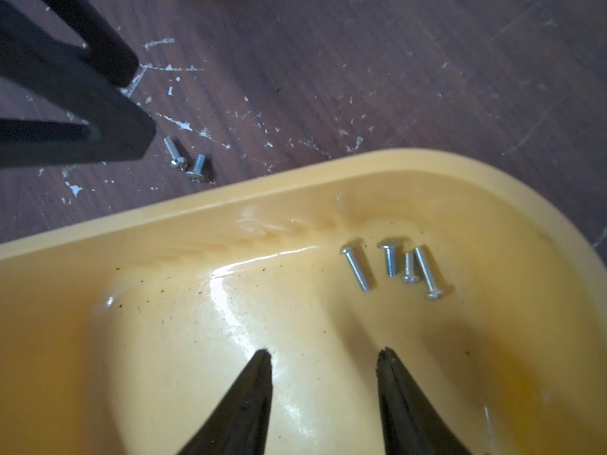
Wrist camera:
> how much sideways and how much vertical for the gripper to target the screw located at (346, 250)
1.3 cm to the right, 1.8 cm up
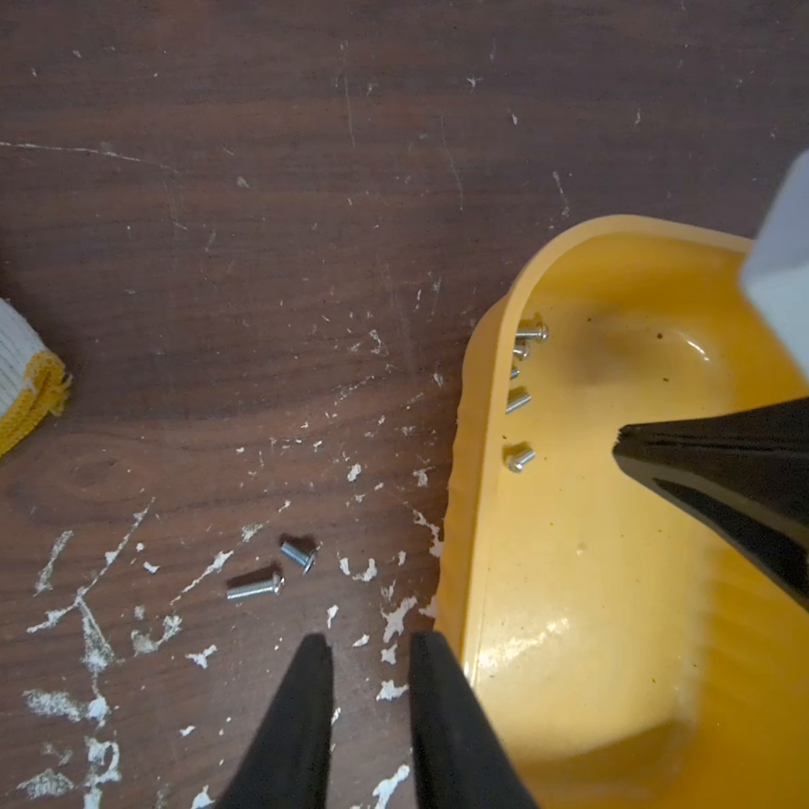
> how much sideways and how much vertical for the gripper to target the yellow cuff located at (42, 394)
12.4 cm to the left, 1.0 cm up
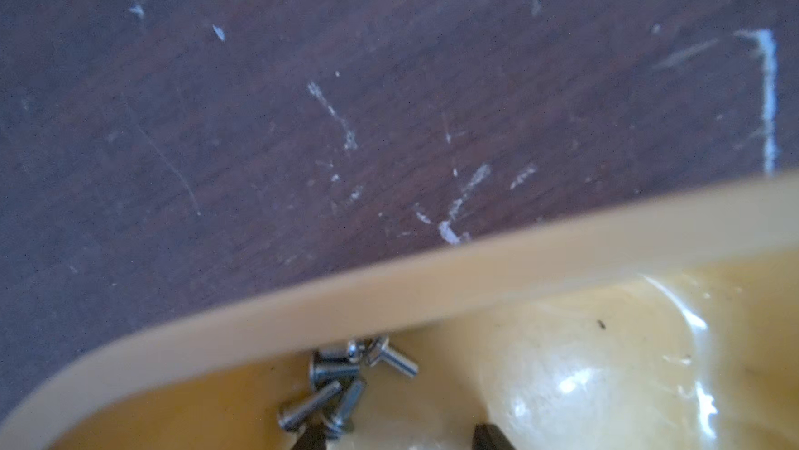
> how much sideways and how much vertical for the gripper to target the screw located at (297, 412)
3.2 cm to the left, 0.3 cm up
